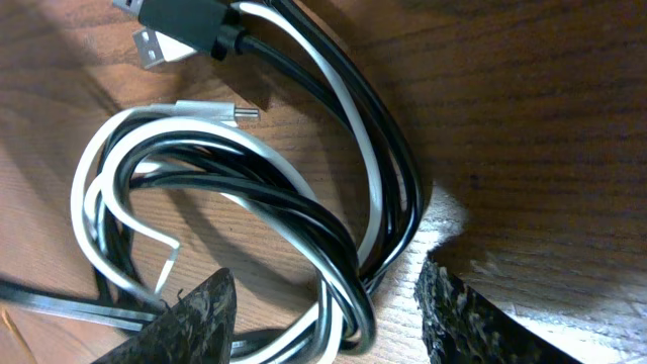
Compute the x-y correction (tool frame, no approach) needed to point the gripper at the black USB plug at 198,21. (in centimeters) Adjust 3.4 cm left and 7.4 cm up.
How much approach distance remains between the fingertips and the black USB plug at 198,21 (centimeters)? 2.9 cm along the approach axis.
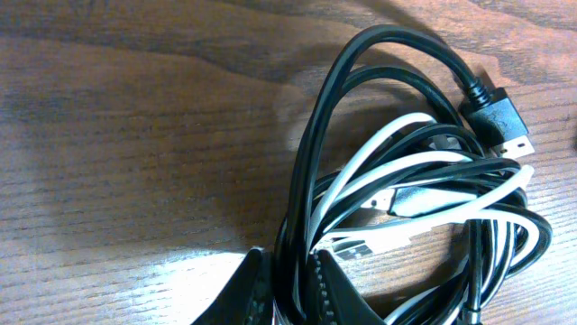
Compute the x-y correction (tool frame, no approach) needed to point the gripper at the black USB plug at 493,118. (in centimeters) Adjust 7.5 cm right and 4.0 cm up.
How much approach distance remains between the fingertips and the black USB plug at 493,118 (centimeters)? 3.2 cm along the approach axis.
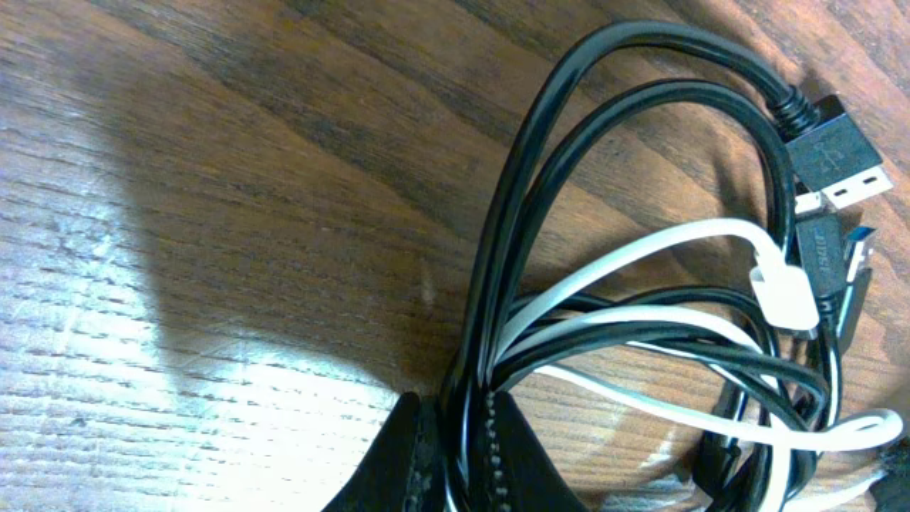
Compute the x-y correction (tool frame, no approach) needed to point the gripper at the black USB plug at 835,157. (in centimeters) Adjust 8.8 cm right and 4.6 cm up.
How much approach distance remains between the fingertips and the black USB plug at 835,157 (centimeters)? 3.4 cm along the approach axis.
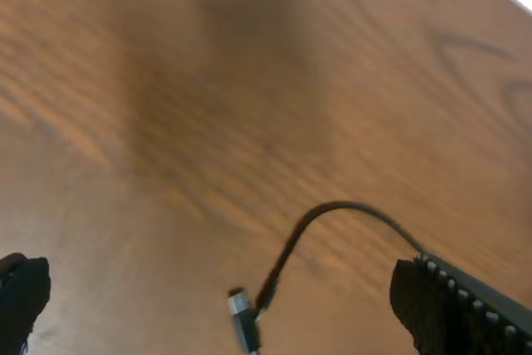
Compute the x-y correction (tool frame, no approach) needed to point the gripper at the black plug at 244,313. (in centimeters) Adjust 1.5 cm right and 17.2 cm down.
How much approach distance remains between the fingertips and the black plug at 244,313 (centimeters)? 13.5 cm along the approach axis.
